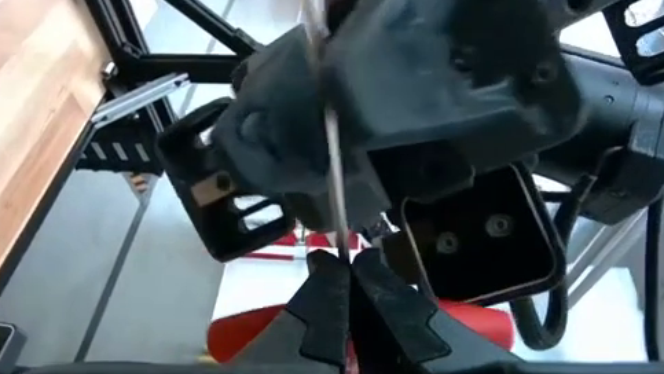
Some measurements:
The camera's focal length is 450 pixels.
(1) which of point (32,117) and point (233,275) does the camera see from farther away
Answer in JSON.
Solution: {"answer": "point (233,275)"}
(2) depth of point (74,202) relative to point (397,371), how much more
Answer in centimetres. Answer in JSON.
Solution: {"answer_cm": 163.0}
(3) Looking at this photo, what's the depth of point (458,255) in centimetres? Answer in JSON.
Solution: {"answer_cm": 16.4}
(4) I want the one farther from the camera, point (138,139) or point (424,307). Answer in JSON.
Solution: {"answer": "point (138,139)"}
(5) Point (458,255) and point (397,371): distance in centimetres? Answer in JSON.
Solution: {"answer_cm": 10.3}
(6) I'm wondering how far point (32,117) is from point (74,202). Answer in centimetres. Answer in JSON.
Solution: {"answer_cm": 137.8}
